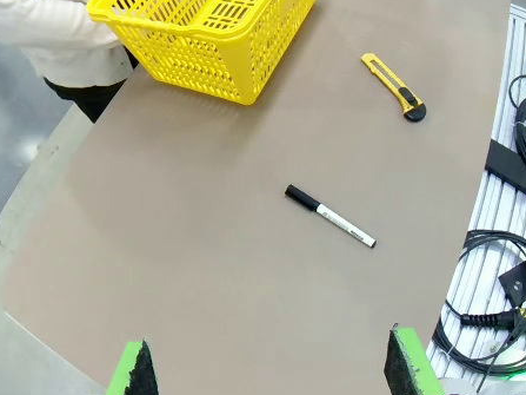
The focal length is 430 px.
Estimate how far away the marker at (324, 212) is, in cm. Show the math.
True size ≈ 13.5 cm
Edges: (287, 188), (374, 244)
Apparent size = √((374 - 287)² + (244 - 188)²) = 103 px
Depth = focal length · true size / apparent size = 430 · 13.5 / 103 = 56.4 cm
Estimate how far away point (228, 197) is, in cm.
58.1
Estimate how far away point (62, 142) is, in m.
1.833
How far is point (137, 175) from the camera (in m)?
0.619
